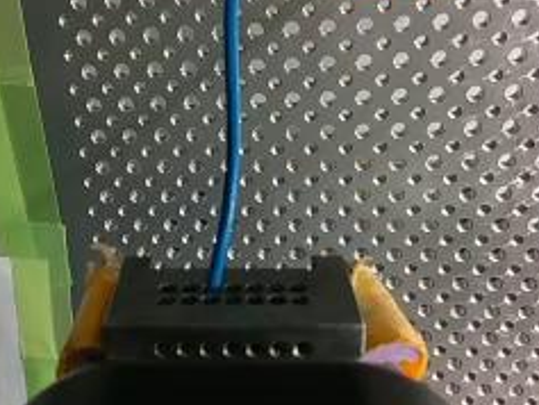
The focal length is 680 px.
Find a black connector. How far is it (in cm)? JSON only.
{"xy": [249, 333], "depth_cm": 11.3}
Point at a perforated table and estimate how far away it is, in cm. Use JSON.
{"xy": [442, 167], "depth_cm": 39.9}
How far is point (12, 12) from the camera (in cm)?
39.7
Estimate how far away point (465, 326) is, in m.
0.440
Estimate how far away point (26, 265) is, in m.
0.464
